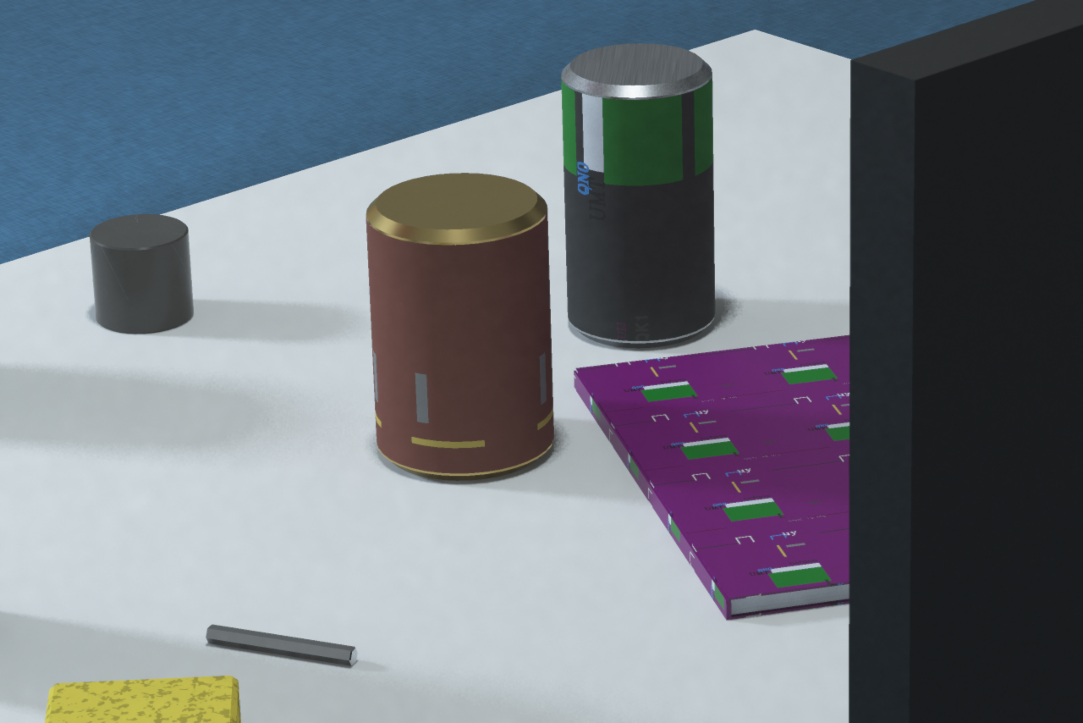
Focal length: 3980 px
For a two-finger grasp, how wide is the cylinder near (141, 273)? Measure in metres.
0.04
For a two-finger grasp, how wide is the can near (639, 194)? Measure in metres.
0.07
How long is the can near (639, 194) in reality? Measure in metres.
0.13
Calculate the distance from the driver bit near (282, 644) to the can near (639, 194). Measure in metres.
0.33
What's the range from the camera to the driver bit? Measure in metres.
1.49
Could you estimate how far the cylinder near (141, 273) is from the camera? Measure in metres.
1.77
